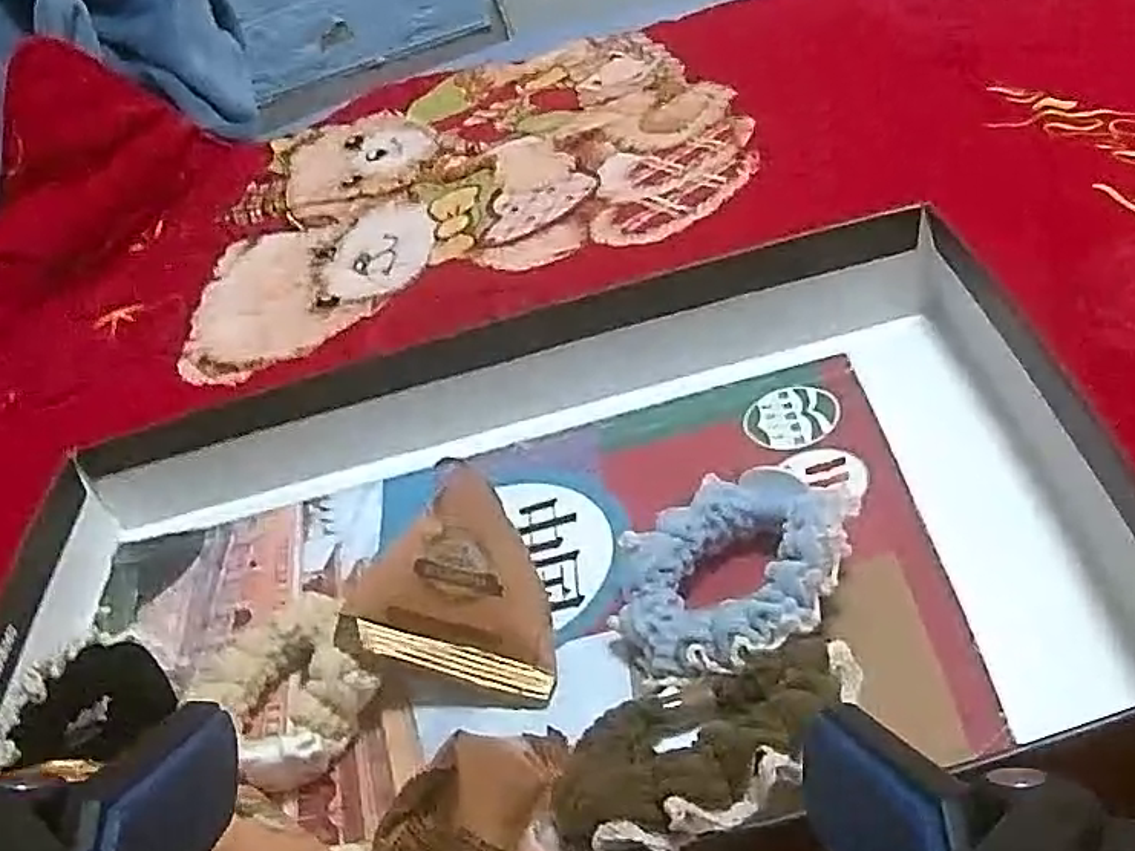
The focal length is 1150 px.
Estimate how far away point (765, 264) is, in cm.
36.8
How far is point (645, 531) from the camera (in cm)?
32.4
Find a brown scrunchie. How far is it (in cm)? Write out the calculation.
Pixel: (746, 710)
Edges: (551, 802), (839, 693)
Apparent size = √((839 - 551)² + (802 - 693)²) = 308 px
Actual size ≈ 6.1 cm
Distance from the camera = focal length × actual size / apparent size = 1150 × 6.1 / 308 = 22.8 cm
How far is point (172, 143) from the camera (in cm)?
72.9
